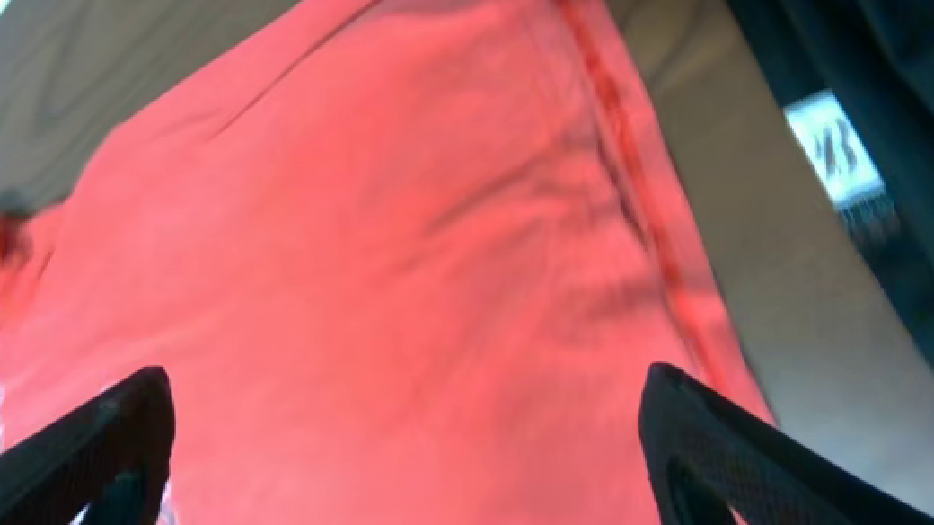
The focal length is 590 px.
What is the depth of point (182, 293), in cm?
36.3
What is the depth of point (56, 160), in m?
0.424
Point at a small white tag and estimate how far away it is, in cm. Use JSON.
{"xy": [828, 141], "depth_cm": 20.9}
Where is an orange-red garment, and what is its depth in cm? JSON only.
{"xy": [374, 234], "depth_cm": 30.0}
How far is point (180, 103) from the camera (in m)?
0.365
